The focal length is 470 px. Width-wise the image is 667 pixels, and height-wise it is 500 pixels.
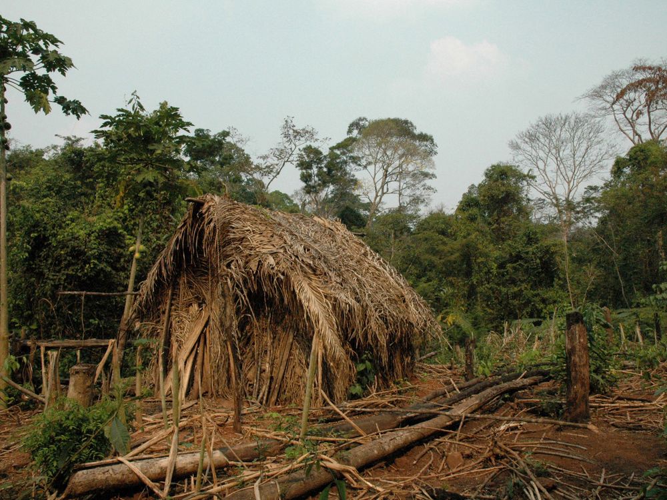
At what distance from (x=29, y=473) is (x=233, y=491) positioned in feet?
6.27

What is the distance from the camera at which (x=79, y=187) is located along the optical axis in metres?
12.3

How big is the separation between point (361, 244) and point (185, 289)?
10.4 feet

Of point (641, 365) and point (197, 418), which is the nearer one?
point (197, 418)

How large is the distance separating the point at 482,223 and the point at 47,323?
52.4ft

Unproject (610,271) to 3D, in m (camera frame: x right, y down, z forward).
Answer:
(11.21, 0.88, 18.92)

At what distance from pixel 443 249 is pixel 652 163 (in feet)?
27.3

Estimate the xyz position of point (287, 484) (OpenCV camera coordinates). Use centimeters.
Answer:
(-34, 176, 352)

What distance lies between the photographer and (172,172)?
6453 mm

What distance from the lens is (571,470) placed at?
4.17 metres

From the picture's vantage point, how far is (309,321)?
6.13 m

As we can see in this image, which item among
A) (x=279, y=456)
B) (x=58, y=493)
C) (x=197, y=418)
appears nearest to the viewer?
(x=58, y=493)

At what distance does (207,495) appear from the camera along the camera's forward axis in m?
3.38

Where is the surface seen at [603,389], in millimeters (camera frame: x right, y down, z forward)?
(3656, 1889, 6324)

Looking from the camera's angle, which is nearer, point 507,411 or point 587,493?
point 587,493

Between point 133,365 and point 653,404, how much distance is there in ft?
27.4

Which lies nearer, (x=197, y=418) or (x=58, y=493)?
(x=58, y=493)

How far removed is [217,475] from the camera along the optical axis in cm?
392

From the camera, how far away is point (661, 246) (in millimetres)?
16484

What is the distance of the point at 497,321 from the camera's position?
17.0 metres

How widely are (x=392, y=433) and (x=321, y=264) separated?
245 centimetres

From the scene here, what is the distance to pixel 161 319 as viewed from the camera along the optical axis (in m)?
7.47

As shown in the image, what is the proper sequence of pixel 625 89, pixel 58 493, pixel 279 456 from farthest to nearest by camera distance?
pixel 625 89
pixel 279 456
pixel 58 493
